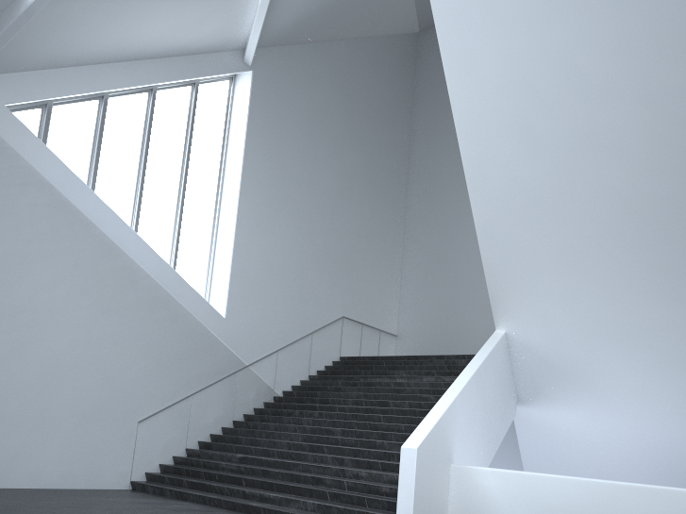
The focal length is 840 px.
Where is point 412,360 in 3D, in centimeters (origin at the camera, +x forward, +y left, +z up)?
(2028, -168, -251)

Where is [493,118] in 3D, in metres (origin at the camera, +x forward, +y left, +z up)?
(13.05, -2.29, 2.12)

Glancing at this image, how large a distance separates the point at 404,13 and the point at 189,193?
10021 millimetres

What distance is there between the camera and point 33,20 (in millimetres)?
12492

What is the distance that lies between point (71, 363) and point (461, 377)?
674cm

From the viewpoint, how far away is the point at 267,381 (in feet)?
64.3

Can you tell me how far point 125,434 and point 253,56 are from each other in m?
8.83

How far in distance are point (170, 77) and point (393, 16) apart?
9.45 m

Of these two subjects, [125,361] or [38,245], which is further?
[125,361]

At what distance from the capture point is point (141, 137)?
17034mm

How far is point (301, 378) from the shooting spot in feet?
68.6

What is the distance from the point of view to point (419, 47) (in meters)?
27.8

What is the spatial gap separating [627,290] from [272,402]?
920 cm

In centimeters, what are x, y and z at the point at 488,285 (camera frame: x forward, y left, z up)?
(1599, -273, -54)

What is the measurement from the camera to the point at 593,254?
13538 millimetres

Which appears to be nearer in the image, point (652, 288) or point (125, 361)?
point (652, 288)

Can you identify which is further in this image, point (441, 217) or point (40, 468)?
point (441, 217)

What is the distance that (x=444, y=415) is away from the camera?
12.3 m

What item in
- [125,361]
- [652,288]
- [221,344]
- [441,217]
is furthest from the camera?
[441,217]

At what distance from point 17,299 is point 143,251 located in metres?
3.15

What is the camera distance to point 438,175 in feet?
85.1

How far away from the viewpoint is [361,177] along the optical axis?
79.0 feet

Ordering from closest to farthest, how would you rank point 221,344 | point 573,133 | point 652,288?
point 573,133 < point 652,288 < point 221,344
